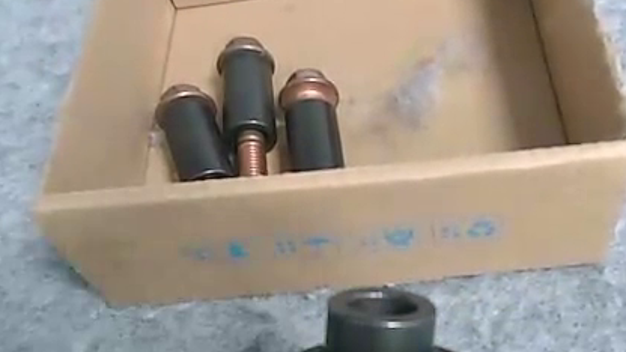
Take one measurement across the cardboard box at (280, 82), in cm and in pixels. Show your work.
True size ≈ 15.3 cm
Edge pixels: (65, 101), (610, 54)
Size in the image = √((610 - 65)² + (101 - 54)²) = 547 px
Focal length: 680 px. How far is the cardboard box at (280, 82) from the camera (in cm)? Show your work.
Distance = focal length × true size / size in the image = 680 × 15.3 / 547 = 19.0 cm
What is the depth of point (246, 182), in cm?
16.6
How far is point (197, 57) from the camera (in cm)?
26.9
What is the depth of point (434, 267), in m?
0.198
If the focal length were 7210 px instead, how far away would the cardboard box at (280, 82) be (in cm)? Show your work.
Distance = focal length × true size / size in the image = 7210 × 15.3 / 547 = 201.7 cm
